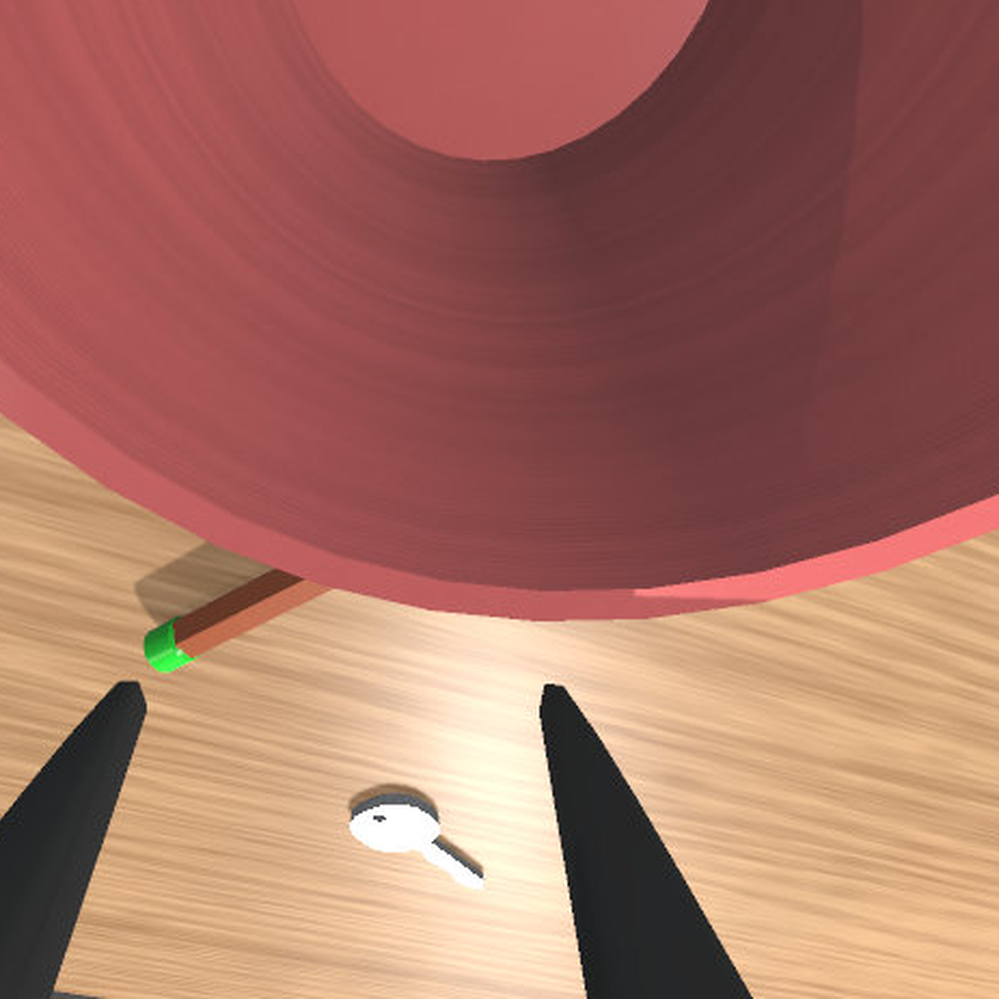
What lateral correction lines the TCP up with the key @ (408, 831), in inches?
0.5 in to the right
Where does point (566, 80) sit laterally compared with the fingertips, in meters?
0.032 m to the right
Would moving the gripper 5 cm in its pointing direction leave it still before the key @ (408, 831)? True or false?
false
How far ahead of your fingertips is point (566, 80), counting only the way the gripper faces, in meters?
about 0.039 m
